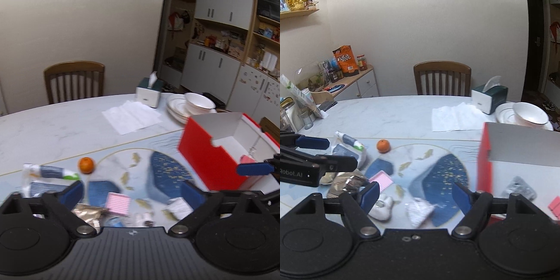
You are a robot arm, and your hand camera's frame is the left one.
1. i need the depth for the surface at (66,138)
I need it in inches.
Roughly 16.5in
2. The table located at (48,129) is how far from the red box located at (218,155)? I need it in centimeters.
Roughly 46.8cm
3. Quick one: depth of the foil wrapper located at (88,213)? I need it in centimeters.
Roughly 23.1cm
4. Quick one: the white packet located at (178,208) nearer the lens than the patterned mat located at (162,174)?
Yes
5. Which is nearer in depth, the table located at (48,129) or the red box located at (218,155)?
The red box
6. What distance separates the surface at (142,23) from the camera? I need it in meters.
Roughly 1.064m
